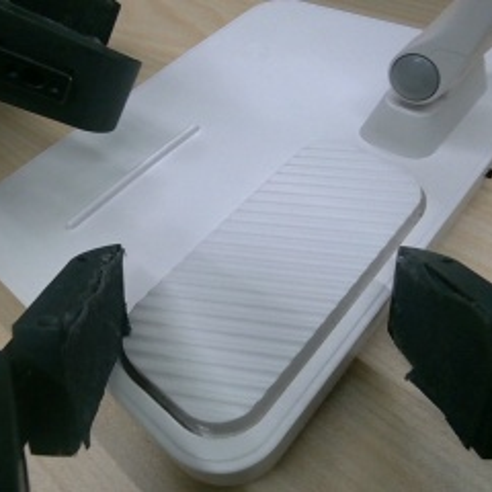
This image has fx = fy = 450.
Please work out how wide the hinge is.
0.5 inches
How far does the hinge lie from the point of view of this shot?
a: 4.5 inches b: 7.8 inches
a
